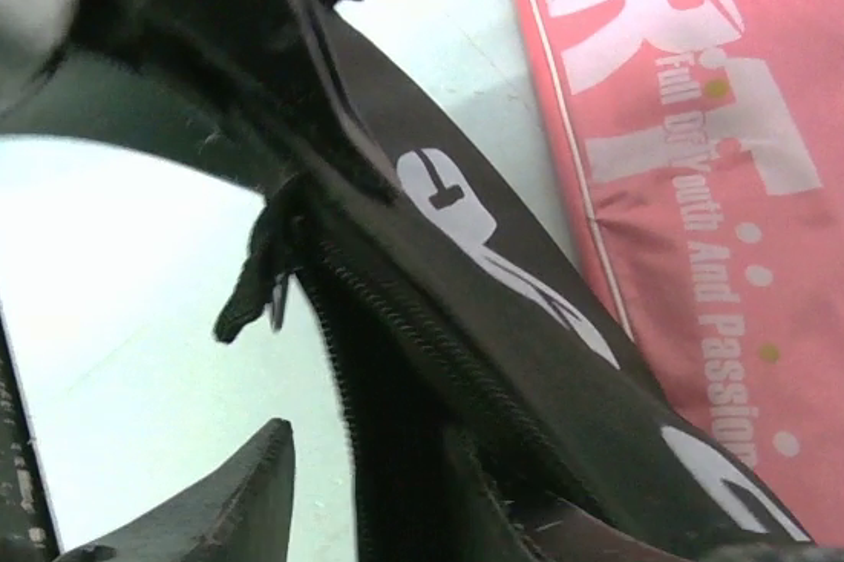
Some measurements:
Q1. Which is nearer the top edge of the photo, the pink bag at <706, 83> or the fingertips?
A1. The pink bag at <706, 83>.

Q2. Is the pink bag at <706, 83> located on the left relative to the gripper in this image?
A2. Nope.

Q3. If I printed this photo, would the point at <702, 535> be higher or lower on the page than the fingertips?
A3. Lower.

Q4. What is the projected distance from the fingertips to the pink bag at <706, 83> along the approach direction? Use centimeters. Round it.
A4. 24 centimeters.

